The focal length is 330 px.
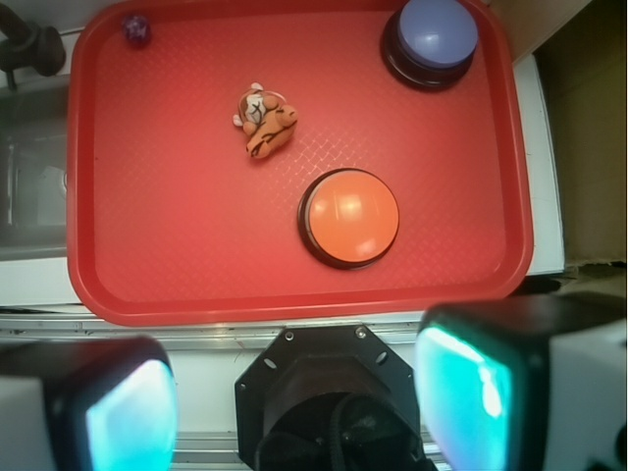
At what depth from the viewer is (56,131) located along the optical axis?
288mm

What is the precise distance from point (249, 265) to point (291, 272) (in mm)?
37

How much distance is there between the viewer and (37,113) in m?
0.29

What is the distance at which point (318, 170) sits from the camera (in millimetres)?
285

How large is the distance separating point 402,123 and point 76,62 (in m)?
0.30

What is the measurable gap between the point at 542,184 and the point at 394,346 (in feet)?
0.68

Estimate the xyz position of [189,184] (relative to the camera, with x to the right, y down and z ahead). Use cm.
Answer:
(-9.5, -4.8, 28.2)

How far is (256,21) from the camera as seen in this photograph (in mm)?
292

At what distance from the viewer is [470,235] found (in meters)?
0.28

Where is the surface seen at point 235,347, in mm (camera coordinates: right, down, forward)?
(-54, 93, 278)

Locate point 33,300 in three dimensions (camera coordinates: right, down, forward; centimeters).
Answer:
(-24.3, 5.6, 27.9)

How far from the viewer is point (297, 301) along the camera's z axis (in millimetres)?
271

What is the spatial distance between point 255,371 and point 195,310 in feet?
0.23

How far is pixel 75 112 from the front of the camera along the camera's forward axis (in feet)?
0.89

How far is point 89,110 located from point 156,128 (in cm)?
6.5

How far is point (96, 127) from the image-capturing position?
0.28 meters

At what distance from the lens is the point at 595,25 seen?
227mm

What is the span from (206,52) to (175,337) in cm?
25.8
